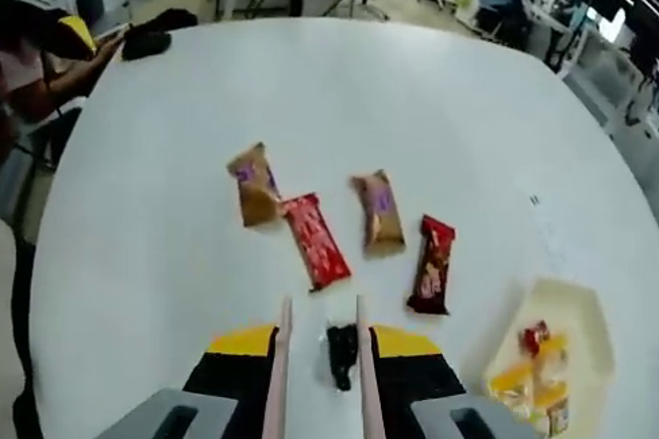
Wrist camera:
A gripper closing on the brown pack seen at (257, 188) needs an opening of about 3.1 cm.
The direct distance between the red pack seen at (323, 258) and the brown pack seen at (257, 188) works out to 7.8 cm.
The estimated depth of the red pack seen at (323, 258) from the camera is 21.7 cm.
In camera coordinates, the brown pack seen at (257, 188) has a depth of 23.0 cm.
